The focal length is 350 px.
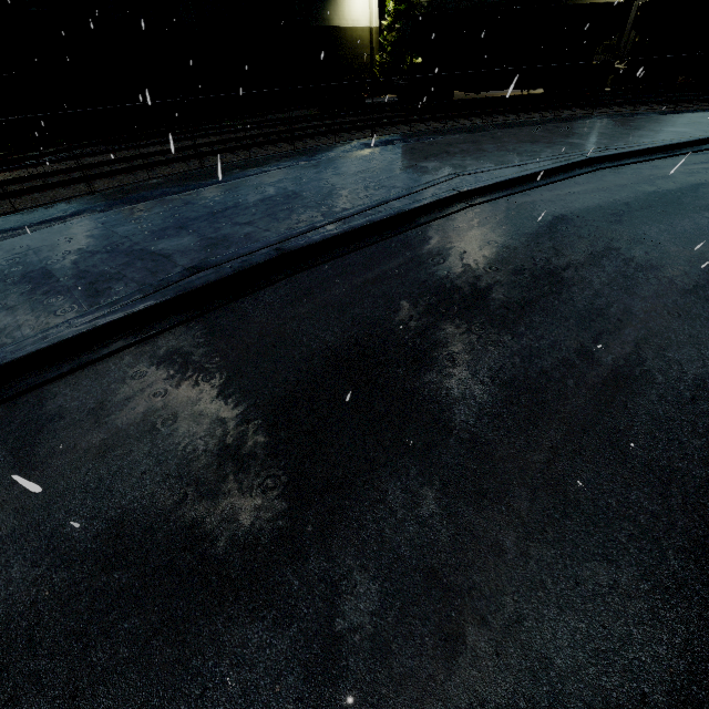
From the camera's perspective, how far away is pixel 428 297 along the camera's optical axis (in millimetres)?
5609

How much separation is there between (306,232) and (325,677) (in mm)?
6847

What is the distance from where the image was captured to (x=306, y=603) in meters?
2.54

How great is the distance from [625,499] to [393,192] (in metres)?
8.26

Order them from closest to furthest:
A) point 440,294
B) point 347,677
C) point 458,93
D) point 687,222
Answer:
point 347,677, point 440,294, point 687,222, point 458,93

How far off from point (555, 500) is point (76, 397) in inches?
208

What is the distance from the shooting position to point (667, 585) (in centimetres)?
250

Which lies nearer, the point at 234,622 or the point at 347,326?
the point at 234,622

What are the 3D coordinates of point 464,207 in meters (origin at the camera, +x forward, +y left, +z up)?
(8.58, -2.67, 3.55)

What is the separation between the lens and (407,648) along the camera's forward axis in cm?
231

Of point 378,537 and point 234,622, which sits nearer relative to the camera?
point 234,622

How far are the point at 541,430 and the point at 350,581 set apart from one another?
7.58 feet

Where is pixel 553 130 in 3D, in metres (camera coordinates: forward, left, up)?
(14.60, -8.19, 9.24)

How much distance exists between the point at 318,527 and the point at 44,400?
12.5 feet

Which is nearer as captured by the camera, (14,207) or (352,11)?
(14,207)

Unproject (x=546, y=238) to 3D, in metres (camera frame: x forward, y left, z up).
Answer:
(7.06, -3.83, 2.31)

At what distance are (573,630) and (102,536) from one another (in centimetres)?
363

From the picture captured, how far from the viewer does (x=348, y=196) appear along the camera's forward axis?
903 centimetres

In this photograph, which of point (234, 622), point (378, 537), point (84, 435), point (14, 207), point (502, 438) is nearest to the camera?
point (234, 622)

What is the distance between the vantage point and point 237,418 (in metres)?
3.90

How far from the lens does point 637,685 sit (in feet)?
6.97

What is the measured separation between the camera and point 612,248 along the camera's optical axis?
21.6 feet

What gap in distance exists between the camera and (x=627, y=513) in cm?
289
